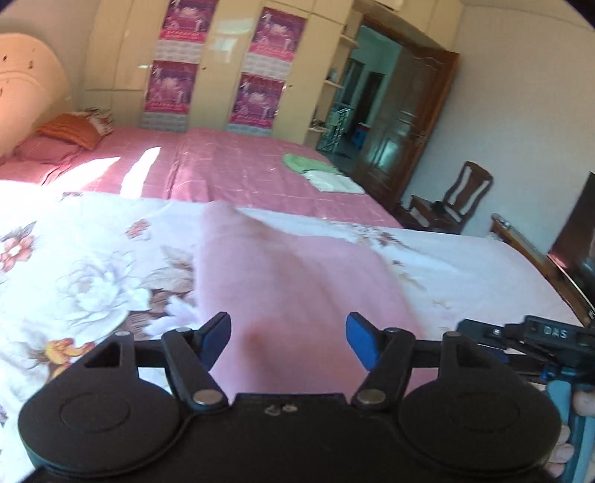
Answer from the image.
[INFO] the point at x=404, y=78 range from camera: 260.6 cm.
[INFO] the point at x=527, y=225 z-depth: 154.3 cm.
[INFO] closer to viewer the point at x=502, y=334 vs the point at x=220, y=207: The point at x=502, y=334.
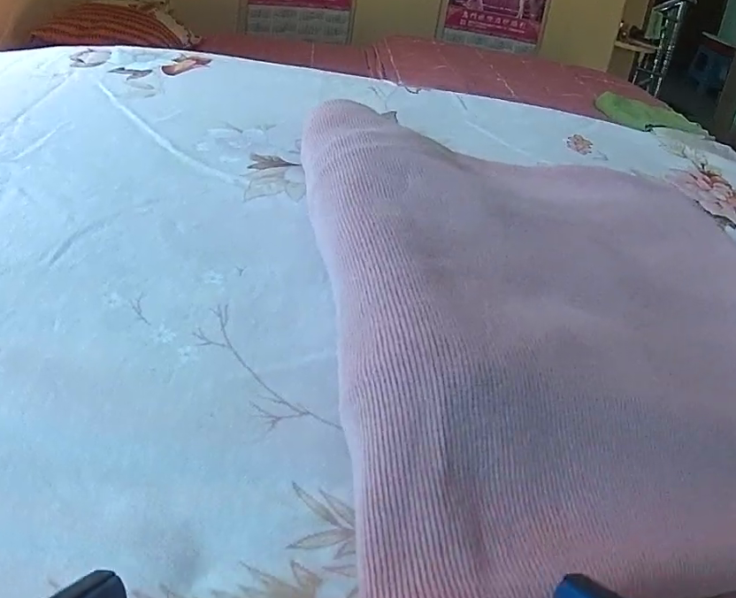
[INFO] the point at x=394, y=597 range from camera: 14.8 cm.
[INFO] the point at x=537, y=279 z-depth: 24.1 cm.
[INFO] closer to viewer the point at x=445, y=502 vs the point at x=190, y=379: The point at x=445, y=502.
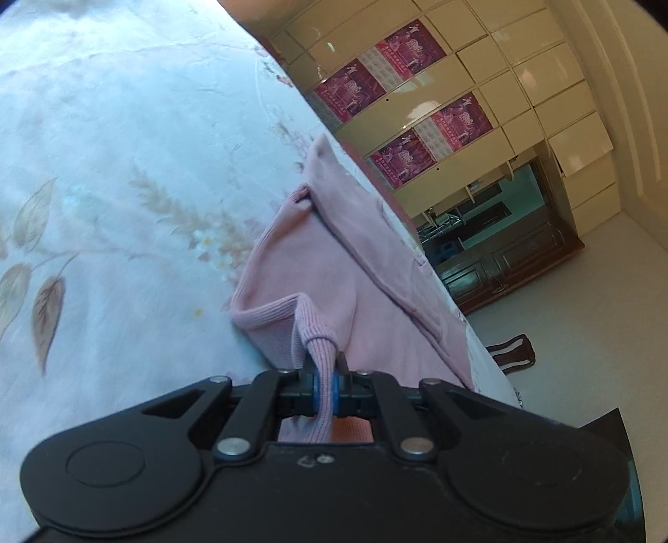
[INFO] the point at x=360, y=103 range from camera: 220.0 cm.
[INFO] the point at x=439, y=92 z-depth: 204.6 cm.
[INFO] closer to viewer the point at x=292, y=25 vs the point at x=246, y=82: The point at x=246, y=82.
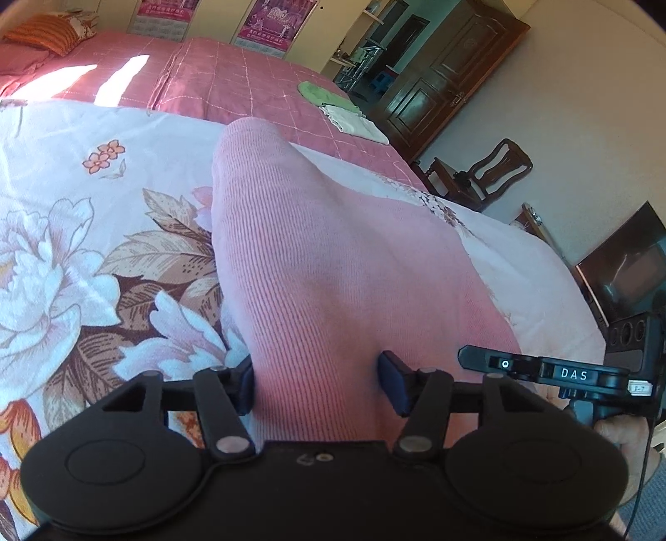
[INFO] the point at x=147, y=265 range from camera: 14.5 cm.
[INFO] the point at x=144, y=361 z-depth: 11.9 cm.
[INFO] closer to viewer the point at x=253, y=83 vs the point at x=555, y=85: The point at x=253, y=83.
